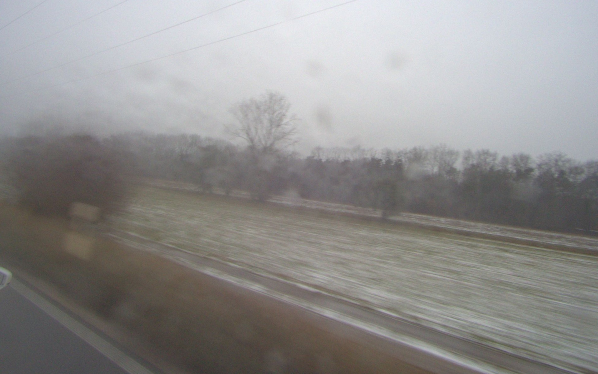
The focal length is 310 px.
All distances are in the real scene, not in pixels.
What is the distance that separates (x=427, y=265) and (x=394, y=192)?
3278cm

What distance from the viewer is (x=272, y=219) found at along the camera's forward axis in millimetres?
40300

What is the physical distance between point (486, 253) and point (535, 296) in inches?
651

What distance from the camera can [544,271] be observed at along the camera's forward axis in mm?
25992

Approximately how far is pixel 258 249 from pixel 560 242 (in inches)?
2411

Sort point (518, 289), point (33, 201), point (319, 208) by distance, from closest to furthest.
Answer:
1. point (33, 201)
2. point (518, 289)
3. point (319, 208)

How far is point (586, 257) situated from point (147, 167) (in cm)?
5083

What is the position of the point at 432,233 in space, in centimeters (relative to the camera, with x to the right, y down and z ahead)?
(1982, 556, 4619)

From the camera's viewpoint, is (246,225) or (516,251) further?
(516,251)

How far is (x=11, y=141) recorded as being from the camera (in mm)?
11325

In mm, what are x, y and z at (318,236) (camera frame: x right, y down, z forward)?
(1773, 3930, 30566)

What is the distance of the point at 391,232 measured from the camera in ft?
139

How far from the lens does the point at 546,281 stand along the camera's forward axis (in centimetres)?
2189

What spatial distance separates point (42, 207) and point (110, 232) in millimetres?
2550

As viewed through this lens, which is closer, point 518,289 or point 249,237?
point 518,289

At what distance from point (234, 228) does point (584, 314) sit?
24662mm

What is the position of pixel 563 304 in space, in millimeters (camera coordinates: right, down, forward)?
(13895, 5546, 16200)

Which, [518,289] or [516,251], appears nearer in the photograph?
[518,289]

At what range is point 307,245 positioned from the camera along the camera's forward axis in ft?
82.1

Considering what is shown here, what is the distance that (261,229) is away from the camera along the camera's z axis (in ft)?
100

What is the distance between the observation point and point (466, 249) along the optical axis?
1355 inches

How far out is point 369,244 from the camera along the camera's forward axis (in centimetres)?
2944

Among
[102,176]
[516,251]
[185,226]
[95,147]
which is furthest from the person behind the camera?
[516,251]
